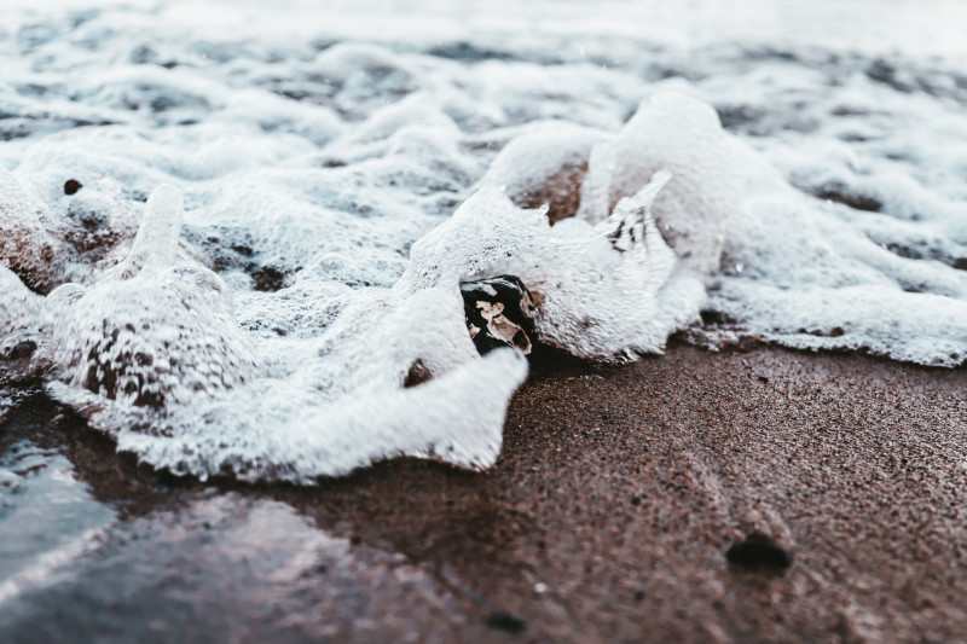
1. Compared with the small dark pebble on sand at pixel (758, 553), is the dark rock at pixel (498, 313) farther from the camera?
Yes.
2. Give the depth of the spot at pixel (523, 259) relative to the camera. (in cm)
43.3 cm.
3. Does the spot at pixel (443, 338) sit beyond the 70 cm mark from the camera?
No.
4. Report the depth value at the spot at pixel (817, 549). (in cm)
29.5 cm.
